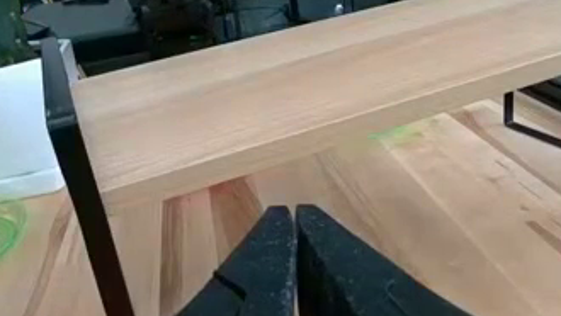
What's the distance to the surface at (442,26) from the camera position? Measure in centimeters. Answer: About 36 cm.
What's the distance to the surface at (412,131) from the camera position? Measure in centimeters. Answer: About 58 cm.
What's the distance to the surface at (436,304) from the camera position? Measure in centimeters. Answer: About 7 cm.
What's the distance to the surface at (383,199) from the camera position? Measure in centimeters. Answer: About 47 cm.
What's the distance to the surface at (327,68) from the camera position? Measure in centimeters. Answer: About 32 cm.
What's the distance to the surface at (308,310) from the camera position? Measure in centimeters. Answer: About 9 cm.
